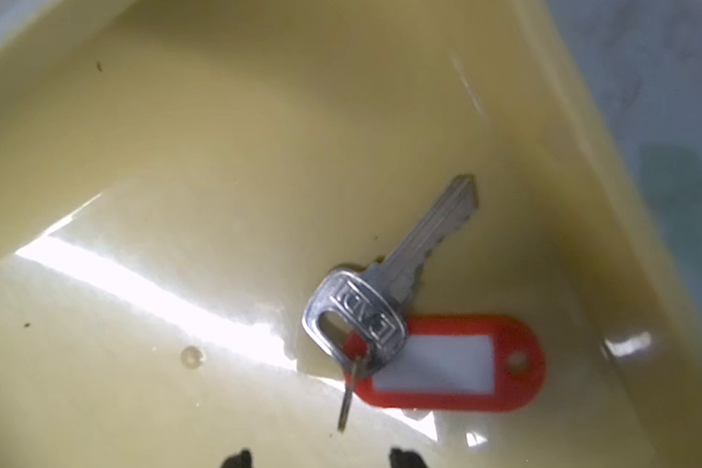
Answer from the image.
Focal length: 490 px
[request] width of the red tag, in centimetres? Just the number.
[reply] 2.2
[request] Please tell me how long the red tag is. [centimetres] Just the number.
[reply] 3.8
